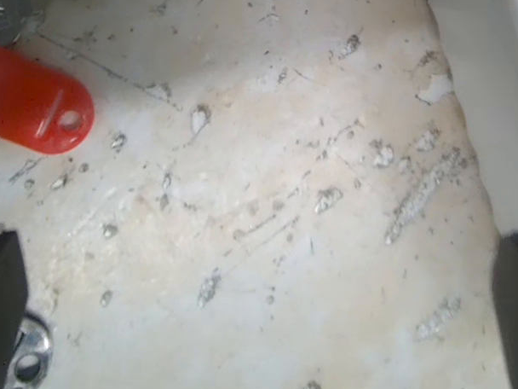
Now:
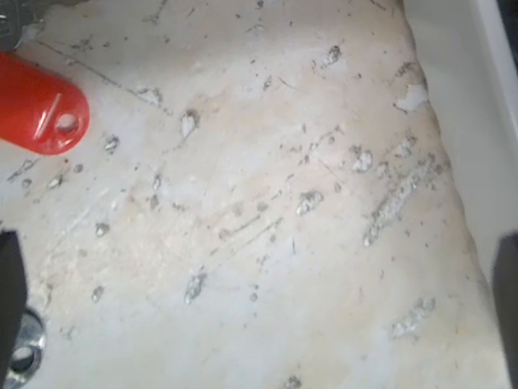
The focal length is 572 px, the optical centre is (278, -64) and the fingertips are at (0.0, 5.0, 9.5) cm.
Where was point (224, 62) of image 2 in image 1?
[236, 54]
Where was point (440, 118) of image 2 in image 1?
[465, 109]
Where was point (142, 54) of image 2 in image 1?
[149, 46]
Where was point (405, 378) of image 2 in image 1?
[429, 381]
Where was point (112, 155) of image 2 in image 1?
[119, 153]
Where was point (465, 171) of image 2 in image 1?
[491, 165]
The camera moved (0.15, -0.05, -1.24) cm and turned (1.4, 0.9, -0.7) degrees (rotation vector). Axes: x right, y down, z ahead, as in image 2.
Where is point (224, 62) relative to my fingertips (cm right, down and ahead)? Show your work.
Same point in image 1: (236, 54)
Lens distortion: small
With the camera's turn undone = (236, 54) rotated by (-1.4, -0.9, 0.7) degrees = (225, 68)
Shift in y = 68 − 62 = 6 px, too small to triangulate
Estimated depth ≈ 19.3 cm
Right of the camera ≈ -1.8 cm
Down from the camera ≈ 4.0 cm
From the fingertips = (right, down, depth) − fingertips = (-1.8, 4.0, 19.3) − (0.0, 5.0, 9.5) = (-1.8, -1.0, 9.8) cm
Between the fingers? no
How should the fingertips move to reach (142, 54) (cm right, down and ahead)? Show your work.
Same point in image 1: (149, 46)
Lens distortion: small
With the camera's turn undone = (149, 46) rotated by (-1.4, -0.9, 0.7) degrees = (137, 59)
Shift in x = 137 − 142 = -5 px, too small to triangulate
Estimated depth ≈ 18.6 cm
Right of the camera ≈ -4.4 cm
Down from the camera ≈ 3.6 cm
From the fingertips = (right, down, depth) − fingertips = (-4.4, 3.6, 18.6) − (0.0, 5.0, 9.5) = (-4.4, -1.4, 9.1) cm
Between the fingers? no
